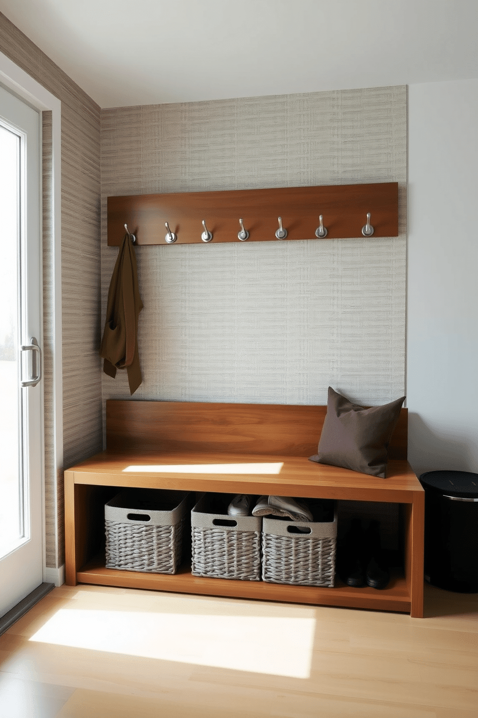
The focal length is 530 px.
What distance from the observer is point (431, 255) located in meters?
2.63

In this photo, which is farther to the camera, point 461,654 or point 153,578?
point 153,578

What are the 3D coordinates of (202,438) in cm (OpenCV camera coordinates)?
(-20, 42, 282)

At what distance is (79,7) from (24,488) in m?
1.93

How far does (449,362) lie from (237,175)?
1453 millimetres

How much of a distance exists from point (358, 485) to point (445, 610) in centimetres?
64

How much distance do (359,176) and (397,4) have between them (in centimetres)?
82

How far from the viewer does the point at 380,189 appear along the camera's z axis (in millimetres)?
2621

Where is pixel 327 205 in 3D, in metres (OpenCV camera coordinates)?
(0.45, -0.77, 2.67)

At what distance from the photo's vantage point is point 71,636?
205cm

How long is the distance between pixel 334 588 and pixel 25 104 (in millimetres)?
2458

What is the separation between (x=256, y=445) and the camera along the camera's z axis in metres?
2.75

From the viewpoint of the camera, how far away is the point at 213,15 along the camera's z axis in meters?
2.04

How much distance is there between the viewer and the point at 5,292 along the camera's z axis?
7.02ft

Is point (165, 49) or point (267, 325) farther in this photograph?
point (267, 325)

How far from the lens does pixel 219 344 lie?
2850 mm

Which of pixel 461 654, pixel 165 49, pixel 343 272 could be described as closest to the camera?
pixel 461 654

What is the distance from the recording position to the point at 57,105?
2.41m

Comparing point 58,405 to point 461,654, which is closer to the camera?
point 461,654

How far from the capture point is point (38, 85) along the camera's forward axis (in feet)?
7.38

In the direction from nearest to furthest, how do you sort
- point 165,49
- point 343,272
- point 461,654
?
1. point 461,654
2. point 165,49
3. point 343,272

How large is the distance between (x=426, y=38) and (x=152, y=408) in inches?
83.8

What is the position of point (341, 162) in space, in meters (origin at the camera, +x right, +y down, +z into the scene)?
(0.52, -1.00, 2.71)
